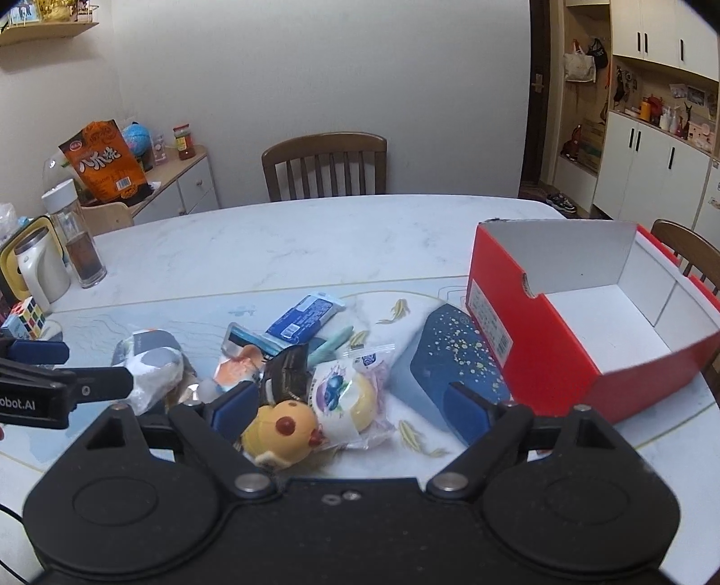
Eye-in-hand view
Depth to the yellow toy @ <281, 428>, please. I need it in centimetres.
20.4 centimetres
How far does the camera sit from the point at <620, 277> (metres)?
0.388 metres
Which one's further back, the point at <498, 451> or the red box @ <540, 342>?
The red box @ <540, 342>
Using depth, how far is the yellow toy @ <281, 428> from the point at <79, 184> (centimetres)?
97.5 centimetres
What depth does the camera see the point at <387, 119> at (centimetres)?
109.2 centimetres
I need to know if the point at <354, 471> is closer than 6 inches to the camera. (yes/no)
No
